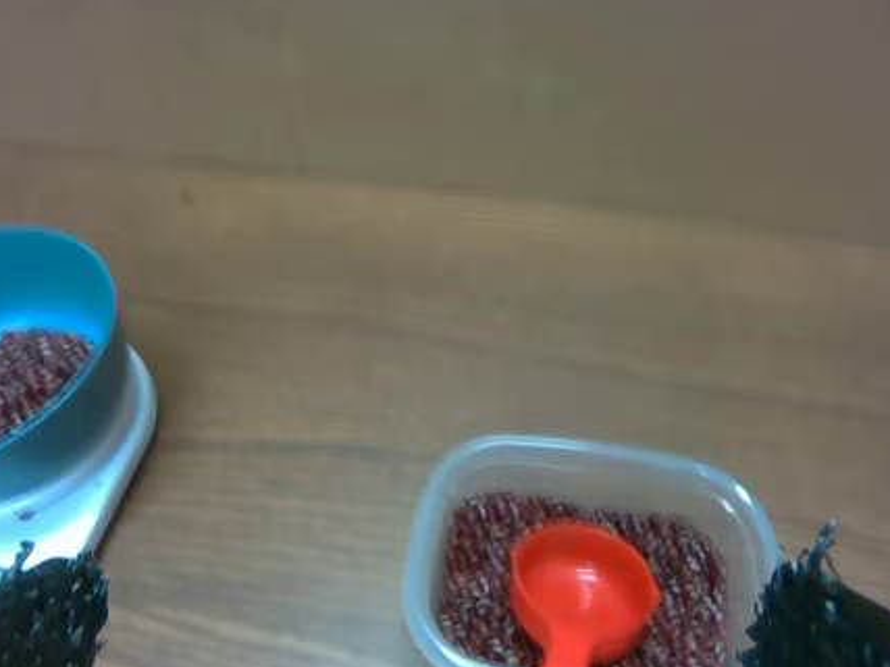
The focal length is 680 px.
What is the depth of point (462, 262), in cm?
52.5
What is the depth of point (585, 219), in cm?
55.4
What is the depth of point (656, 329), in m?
0.477
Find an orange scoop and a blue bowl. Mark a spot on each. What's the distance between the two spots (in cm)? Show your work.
Orange scoop: pixel (583, 582), depth ~ 32.9 cm
Blue bowl: pixel (11, 277), depth ~ 41.4 cm
Difference in the image plane ~ 37.0 cm
Depth difference = 41.4 - 32.9 = 8.5 cm
Total distance = sqrt(difference in the image plane**2 + depth difference**2) = sqrt(37.0**2 + 8.5**2) = 38.0 cm
